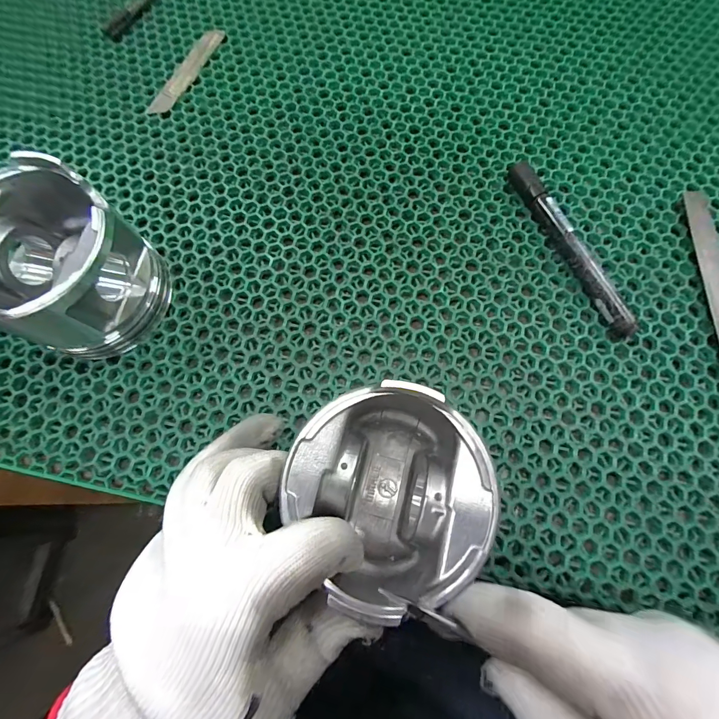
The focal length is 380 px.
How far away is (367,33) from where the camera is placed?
0.335m

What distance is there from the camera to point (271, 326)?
10.27 inches

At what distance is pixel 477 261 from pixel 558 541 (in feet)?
0.614

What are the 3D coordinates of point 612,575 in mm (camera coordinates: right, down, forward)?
(145, 124, 215)

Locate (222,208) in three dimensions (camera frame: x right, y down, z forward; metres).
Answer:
(-0.105, -0.116, 0.287)

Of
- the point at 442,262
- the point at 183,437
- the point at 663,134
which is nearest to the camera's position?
the point at 183,437

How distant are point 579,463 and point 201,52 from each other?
0.447 meters

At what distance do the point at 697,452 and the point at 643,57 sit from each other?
33.4 cm

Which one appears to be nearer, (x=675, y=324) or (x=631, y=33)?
(x=675, y=324)

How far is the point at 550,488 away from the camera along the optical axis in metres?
0.228

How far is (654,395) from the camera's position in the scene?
0.799ft

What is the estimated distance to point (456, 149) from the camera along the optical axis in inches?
11.86

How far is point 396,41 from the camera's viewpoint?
33.3cm

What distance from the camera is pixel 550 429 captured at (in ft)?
0.780

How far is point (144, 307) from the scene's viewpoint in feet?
0.802

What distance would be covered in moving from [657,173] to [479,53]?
181 millimetres

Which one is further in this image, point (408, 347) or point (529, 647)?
point (408, 347)

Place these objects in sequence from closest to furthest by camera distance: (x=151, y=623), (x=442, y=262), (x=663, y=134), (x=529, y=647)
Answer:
(x=529, y=647), (x=151, y=623), (x=442, y=262), (x=663, y=134)

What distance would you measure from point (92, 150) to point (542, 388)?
0.388 meters

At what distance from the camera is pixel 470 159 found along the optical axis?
0.298 meters

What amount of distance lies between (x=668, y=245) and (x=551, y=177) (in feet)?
0.319

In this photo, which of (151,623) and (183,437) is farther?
(183,437)

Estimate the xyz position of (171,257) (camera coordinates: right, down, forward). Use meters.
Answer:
(-0.138, -0.075, 0.276)
